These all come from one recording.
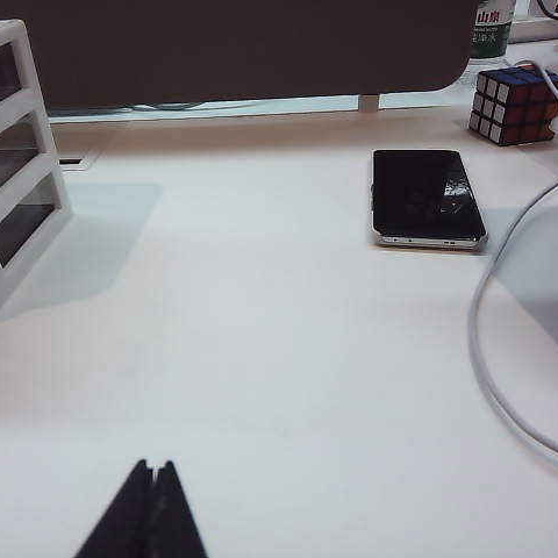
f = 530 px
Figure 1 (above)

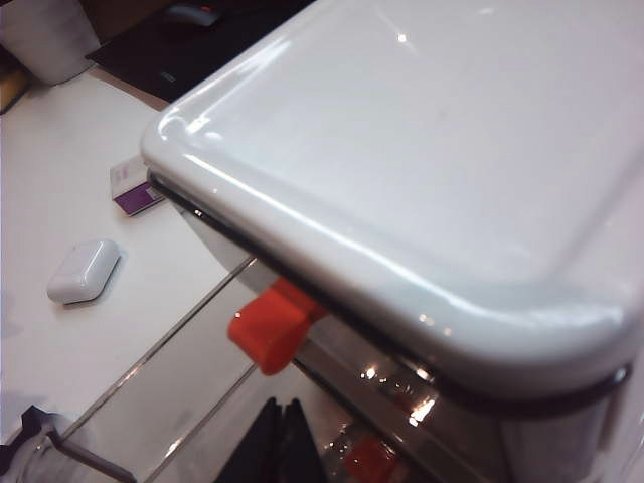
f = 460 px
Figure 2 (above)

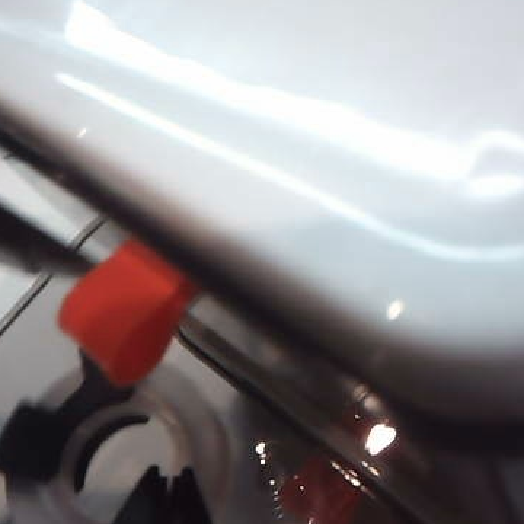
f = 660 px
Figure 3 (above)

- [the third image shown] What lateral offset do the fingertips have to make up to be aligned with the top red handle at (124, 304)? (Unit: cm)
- Approximately 0.8 cm to the left.
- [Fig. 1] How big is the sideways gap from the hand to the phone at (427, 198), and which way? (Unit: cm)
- Best guess: 18.2 cm to the right.
